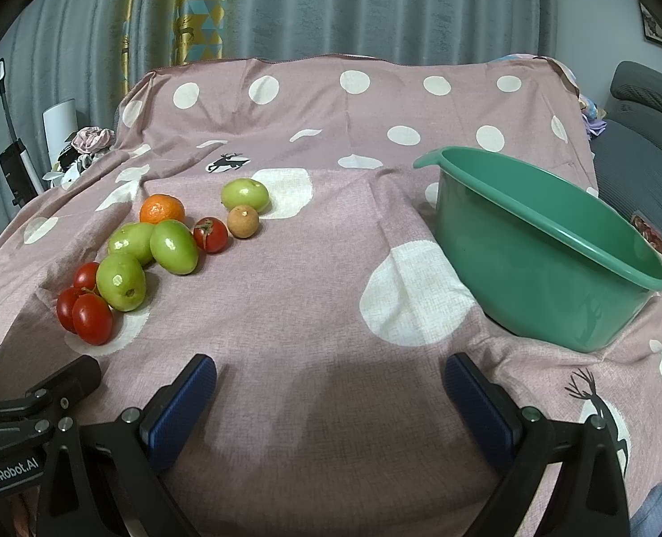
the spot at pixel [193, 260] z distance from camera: 0.170 meters.
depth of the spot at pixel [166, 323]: 0.140 meters.
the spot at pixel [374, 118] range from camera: 0.518 meters.
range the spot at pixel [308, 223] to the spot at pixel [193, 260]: 0.103 meters.
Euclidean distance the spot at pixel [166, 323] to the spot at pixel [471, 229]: 0.182 meters.
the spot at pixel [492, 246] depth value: 0.121 meters.
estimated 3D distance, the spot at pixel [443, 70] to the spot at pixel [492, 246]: 0.650 meters.
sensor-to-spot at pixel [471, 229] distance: 0.133 meters.
